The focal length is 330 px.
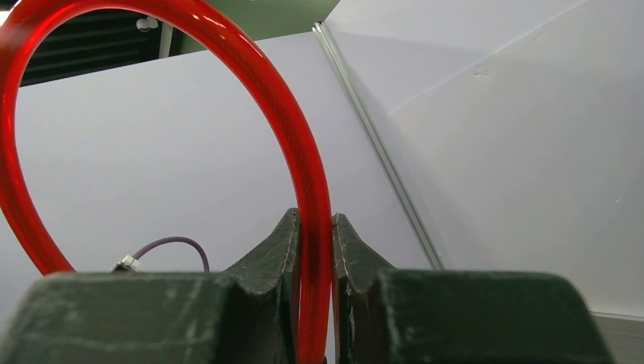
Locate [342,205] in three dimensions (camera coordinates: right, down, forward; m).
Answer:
(0.052, 0.063, 0.910)

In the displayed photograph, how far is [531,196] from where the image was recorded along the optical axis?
2.344ft

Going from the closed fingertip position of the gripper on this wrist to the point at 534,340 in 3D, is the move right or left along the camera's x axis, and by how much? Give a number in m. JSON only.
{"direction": "right", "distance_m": 0.023}

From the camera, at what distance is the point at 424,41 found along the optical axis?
2.538 feet

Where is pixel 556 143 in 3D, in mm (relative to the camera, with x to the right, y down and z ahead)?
(457, -78, 639)

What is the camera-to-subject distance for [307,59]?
971mm

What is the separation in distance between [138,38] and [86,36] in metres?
0.318

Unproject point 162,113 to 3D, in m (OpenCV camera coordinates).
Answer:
(-0.366, -0.158, 0.738)

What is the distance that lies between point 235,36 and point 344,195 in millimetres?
821

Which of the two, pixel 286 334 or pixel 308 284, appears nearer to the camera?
pixel 286 334

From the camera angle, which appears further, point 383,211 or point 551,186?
point 383,211

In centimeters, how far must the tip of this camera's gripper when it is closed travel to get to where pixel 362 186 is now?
81.7

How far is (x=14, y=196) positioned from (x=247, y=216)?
644 millimetres

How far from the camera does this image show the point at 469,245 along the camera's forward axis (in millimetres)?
897

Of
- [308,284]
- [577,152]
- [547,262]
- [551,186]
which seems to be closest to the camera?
[308,284]

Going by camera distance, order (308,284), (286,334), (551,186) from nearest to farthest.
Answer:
(286,334) < (308,284) < (551,186)

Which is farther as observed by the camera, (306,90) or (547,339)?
(306,90)

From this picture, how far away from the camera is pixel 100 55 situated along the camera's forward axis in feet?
7.745

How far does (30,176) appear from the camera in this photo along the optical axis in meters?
0.603

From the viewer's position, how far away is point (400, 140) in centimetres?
94.9

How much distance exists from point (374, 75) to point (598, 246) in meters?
0.658

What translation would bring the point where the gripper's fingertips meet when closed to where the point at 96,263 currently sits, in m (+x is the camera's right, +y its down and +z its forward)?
(-0.430, 0.136, 0.468)

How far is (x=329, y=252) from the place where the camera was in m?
0.125

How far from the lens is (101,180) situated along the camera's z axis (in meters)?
0.653

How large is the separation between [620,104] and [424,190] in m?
0.480

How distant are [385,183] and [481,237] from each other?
0.996ft

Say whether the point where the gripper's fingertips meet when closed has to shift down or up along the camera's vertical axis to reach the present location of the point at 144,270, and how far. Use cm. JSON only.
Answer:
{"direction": "down", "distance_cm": 15.7}
